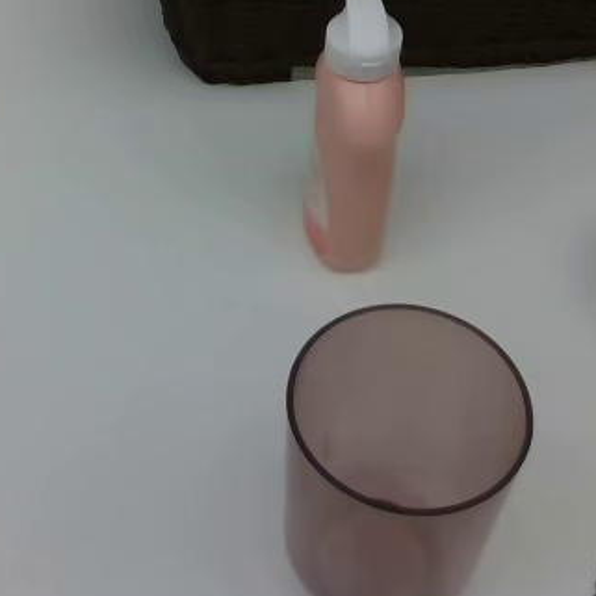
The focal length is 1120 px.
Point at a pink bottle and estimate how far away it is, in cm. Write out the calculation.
Location: (359, 75)
Edges: (317, 127), (398, 134)
Apparent size = √((398 - 317)² + (134 - 127)²) = 81 px
True size ≈ 3.1 cm
Distance = focal length × true size / apparent size = 1120 × 3.1 / 81 = 42.9 cm
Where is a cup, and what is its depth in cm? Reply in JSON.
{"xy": [409, 407], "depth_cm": 36.9}
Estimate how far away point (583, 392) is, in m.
0.435
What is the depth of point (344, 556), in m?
0.333
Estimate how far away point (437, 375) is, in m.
0.352
